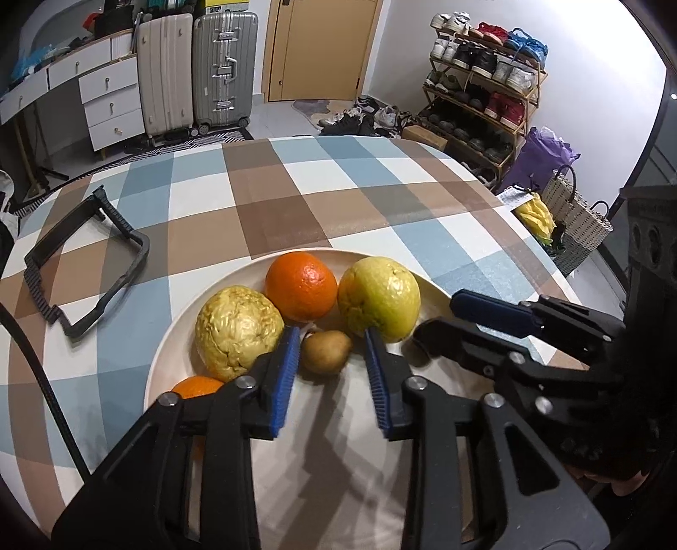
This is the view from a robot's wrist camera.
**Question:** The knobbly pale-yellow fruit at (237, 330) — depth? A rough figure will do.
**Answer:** Approximately 10 centimeters

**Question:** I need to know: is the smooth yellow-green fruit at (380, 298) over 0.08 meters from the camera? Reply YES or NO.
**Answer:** YES

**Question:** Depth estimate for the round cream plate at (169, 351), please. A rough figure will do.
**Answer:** Approximately 11 centimeters

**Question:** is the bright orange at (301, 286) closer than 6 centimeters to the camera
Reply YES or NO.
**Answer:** NO

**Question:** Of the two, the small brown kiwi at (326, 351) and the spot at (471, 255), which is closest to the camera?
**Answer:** The small brown kiwi at (326, 351)

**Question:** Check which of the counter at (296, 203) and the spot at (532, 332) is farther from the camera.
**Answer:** The counter at (296, 203)

